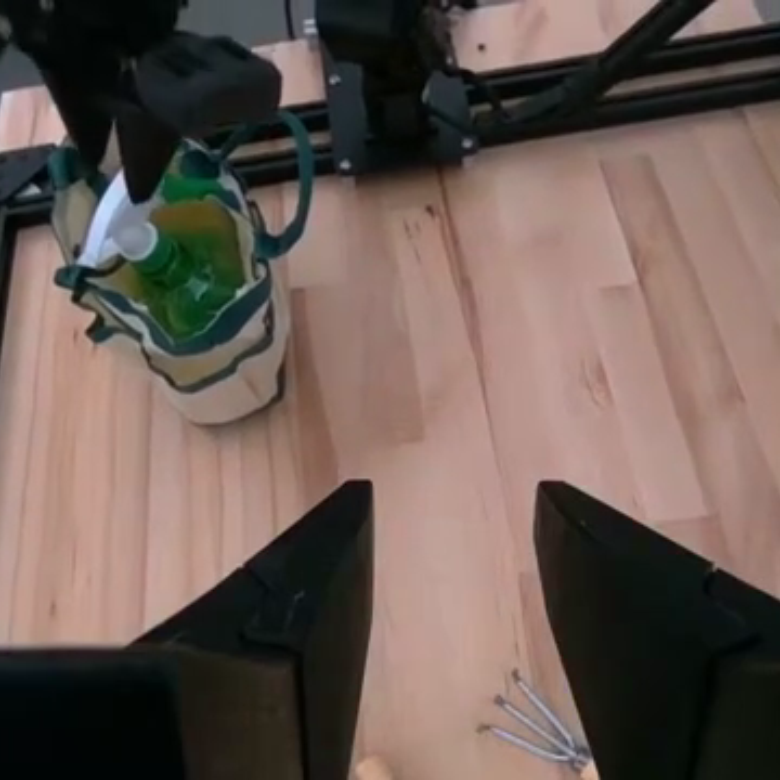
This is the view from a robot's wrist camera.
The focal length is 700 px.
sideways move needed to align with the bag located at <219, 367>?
left: 12.0 cm
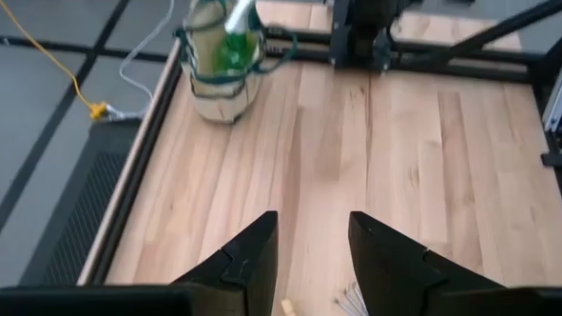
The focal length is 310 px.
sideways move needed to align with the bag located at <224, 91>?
left: 11.0 cm
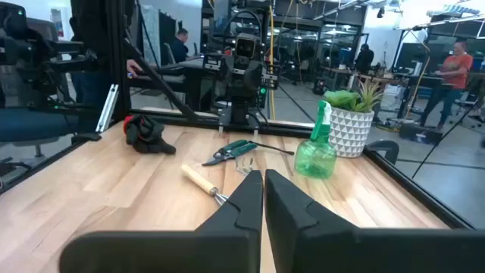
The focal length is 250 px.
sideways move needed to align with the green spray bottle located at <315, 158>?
right: 14.4 cm
